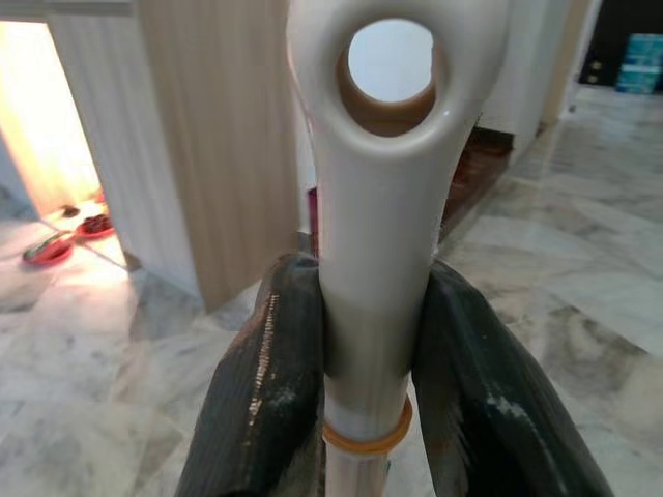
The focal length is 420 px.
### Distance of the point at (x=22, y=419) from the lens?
93.2cm

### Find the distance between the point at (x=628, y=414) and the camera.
92.3cm

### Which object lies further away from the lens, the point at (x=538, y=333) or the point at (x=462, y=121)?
The point at (x=538, y=333)

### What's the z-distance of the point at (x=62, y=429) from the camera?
91.2cm

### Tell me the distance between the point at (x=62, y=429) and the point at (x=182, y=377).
25.9cm

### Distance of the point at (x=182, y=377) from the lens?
102.2cm

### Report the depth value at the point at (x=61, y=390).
99.3cm

